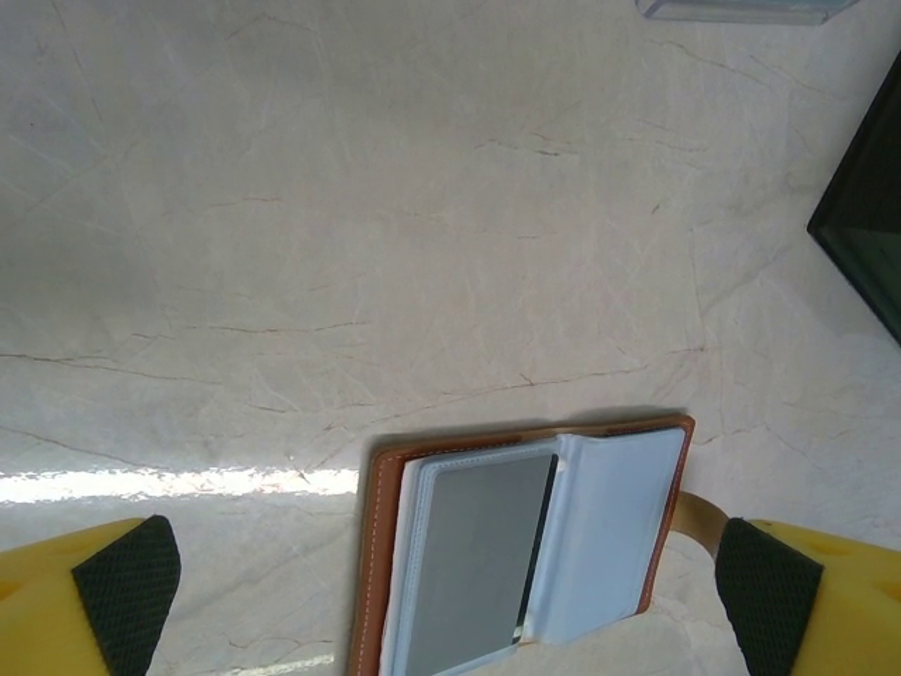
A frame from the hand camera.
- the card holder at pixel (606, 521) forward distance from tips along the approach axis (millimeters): 105
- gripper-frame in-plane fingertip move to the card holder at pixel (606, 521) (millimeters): 68 right, 96 down
